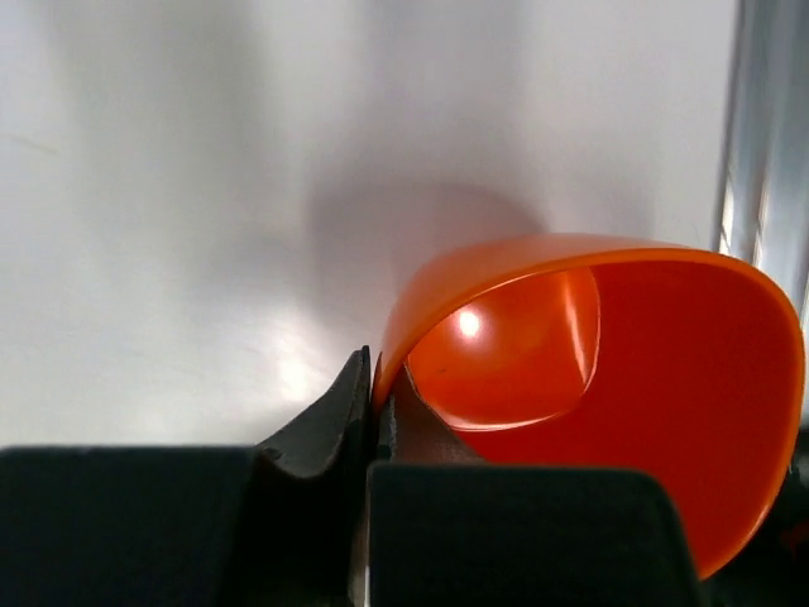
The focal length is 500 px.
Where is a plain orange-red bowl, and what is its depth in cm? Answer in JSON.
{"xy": [563, 350], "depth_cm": 19.6}
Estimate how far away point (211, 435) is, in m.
0.222
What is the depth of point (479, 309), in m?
0.189
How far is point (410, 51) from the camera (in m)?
0.186
